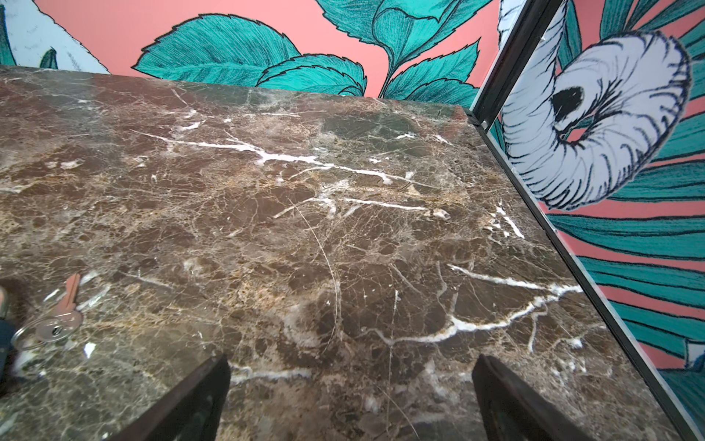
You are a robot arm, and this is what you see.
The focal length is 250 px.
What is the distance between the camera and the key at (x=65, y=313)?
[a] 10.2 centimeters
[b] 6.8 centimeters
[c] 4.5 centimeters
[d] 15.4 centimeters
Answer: [d]
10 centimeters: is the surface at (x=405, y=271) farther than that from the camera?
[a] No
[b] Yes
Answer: [b]
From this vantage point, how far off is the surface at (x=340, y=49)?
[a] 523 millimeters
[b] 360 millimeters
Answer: [b]
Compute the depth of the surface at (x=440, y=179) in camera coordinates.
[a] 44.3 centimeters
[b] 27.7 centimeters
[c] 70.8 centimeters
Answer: [b]
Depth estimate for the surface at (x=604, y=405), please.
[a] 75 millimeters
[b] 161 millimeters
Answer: [b]
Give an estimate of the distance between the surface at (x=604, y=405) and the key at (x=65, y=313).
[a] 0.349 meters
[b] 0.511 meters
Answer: [a]
